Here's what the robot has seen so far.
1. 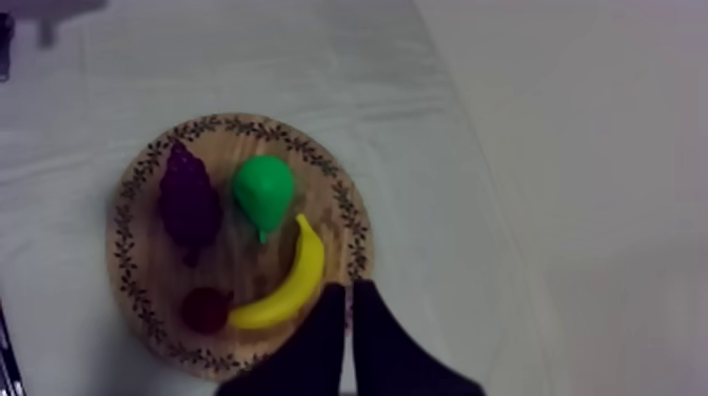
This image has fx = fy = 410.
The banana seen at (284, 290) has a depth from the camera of 16 in.
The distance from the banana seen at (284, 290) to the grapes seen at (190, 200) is 5 in.
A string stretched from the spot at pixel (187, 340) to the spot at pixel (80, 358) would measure 5 in.
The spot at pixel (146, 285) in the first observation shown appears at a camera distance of 15 in.
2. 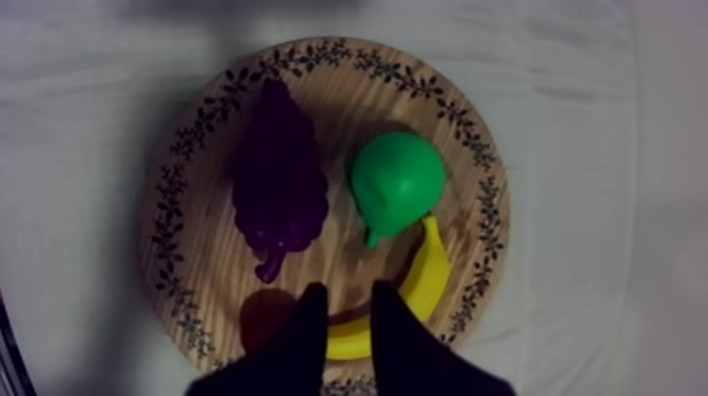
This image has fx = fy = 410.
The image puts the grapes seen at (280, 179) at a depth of 10 in.
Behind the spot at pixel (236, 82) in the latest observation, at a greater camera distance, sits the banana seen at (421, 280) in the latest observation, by 2 in.
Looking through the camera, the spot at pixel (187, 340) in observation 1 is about 15 in away.
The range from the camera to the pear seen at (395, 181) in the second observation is 10 in.
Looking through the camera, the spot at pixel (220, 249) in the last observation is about 11 in away.
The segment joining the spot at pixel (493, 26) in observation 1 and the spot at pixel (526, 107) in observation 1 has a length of 6 in.
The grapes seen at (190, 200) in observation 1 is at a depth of 15 in.
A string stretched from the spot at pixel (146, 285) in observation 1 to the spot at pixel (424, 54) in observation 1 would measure 21 in.
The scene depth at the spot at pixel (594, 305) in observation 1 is 20 in.
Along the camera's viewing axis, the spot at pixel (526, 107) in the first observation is 23 in out.
